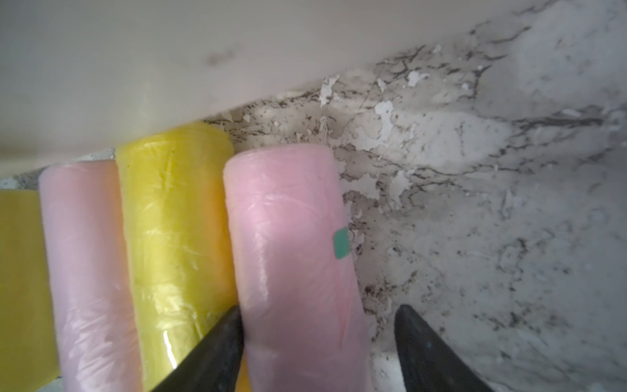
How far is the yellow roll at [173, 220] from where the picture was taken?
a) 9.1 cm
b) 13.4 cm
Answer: a
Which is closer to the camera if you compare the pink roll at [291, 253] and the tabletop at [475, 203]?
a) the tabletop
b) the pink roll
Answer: b
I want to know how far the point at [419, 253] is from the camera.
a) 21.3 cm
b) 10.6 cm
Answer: b
